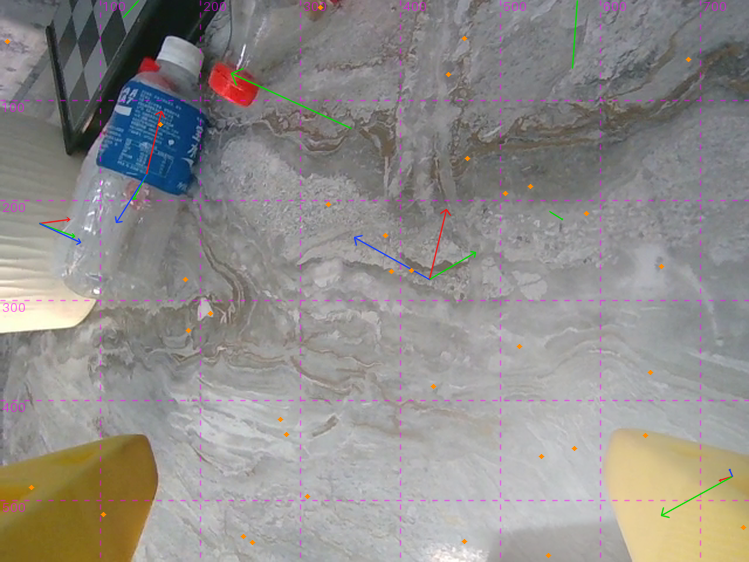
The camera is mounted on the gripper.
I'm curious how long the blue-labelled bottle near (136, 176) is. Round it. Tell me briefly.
Approximately 21cm.
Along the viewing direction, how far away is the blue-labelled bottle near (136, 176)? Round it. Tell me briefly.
Looks like 34cm.
